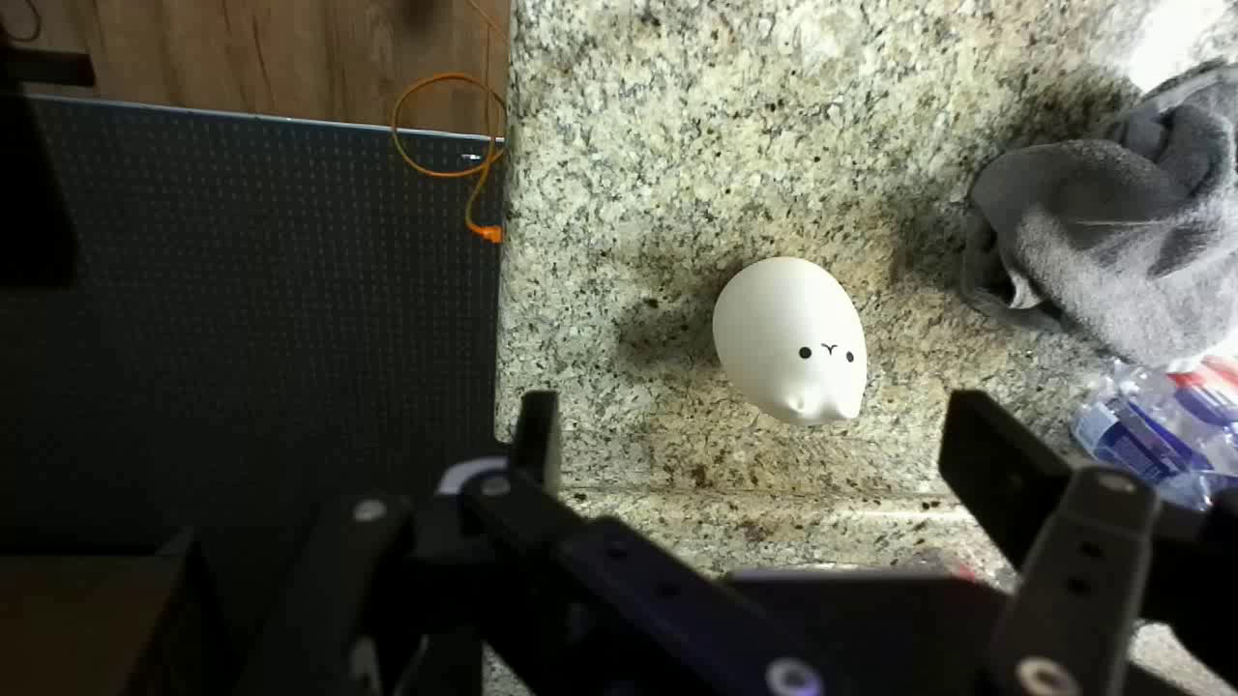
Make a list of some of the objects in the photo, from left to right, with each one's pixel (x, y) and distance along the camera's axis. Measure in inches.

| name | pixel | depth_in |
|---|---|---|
| black mat | [257, 322] | 63.8 |
| white animal figurine | [788, 335] | 21.2 |
| gray towel | [1130, 235] | 20.9 |
| clear plastic bottle | [1177, 433] | 26.3 |

